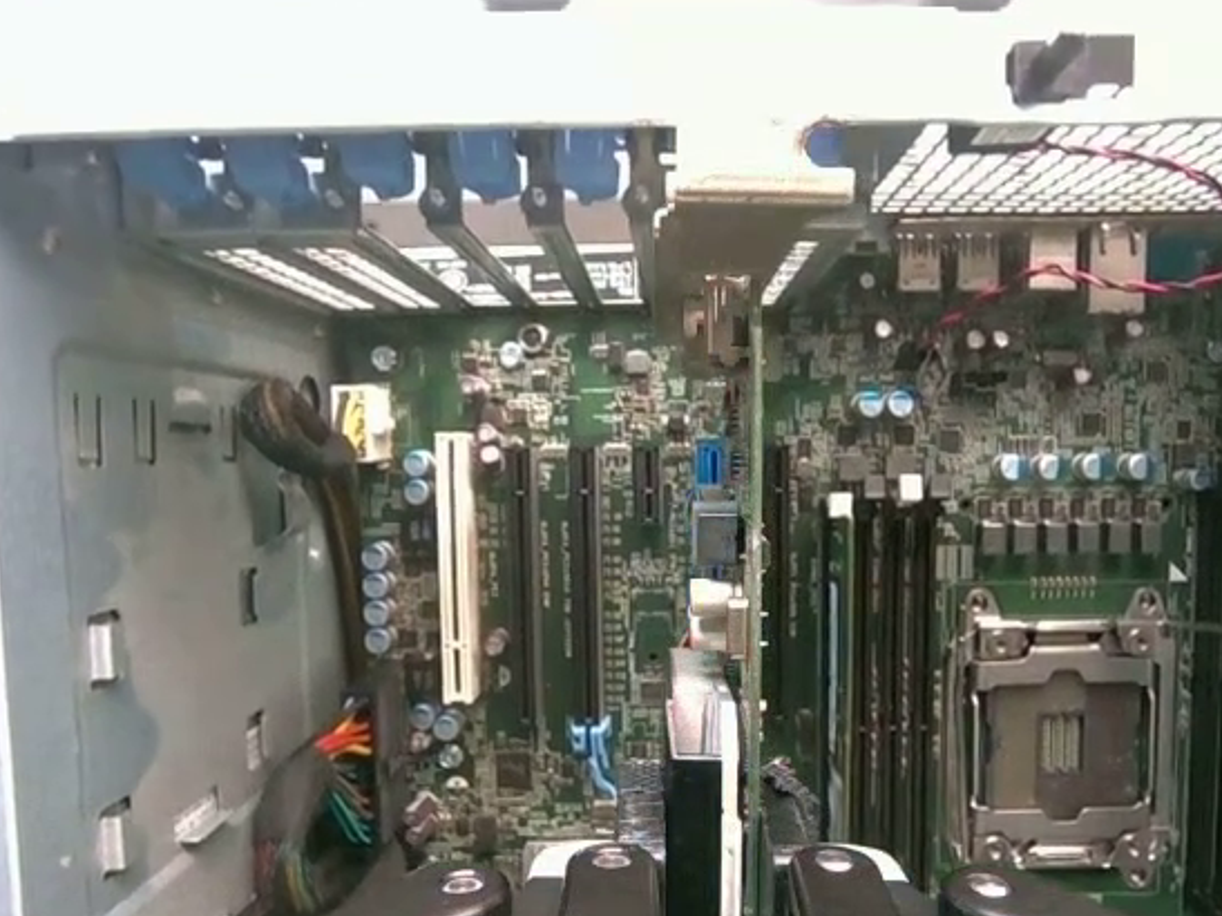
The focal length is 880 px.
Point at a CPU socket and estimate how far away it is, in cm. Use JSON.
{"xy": [1073, 736], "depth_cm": 29.0}
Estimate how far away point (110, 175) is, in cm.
17.1
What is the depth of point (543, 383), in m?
0.283
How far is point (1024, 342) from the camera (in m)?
0.281
